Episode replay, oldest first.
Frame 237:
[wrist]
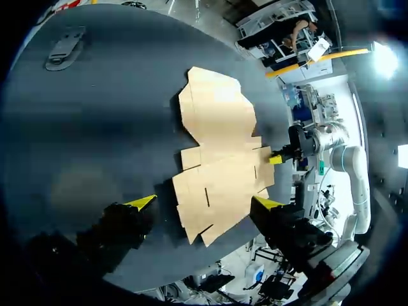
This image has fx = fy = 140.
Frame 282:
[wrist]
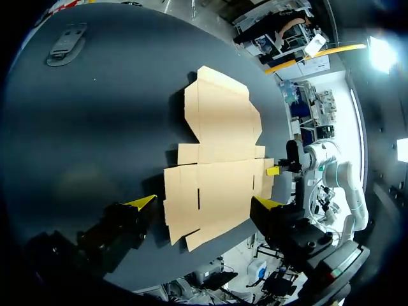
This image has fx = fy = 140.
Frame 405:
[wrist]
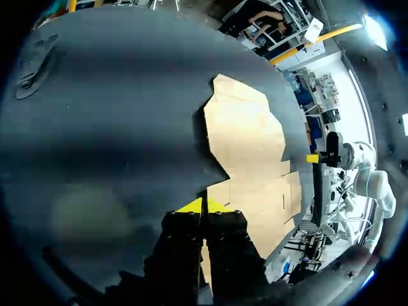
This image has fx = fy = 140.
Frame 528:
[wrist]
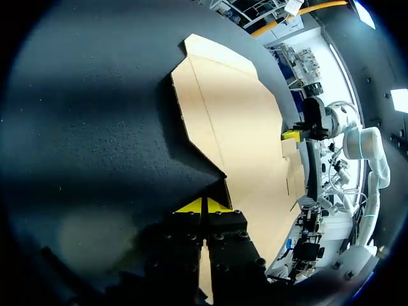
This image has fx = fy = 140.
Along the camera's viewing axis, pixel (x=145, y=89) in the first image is two hundred two millimetres out.
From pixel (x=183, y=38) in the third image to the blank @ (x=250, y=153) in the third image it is two hundred fifty-nine millimetres.
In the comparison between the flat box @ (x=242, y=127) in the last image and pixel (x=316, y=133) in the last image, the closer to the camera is the flat box @ (x=242, y=127) in the last image.
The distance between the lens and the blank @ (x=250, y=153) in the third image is two hundred twenty-six millimetres.
